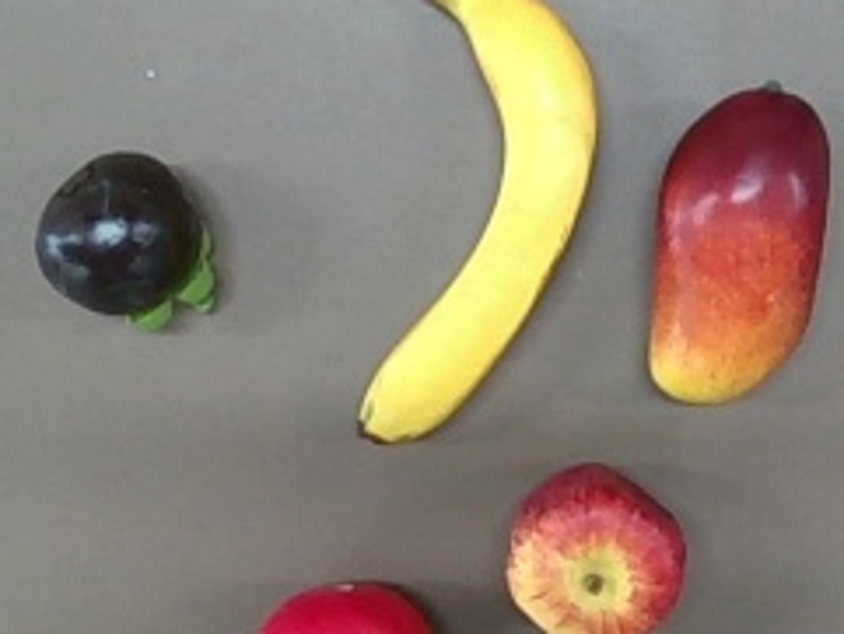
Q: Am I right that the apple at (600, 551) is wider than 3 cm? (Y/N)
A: Y.
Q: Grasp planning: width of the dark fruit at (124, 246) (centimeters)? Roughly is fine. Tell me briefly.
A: Just about 6 cm.
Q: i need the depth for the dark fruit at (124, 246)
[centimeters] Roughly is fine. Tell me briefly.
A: Around 50 cm.
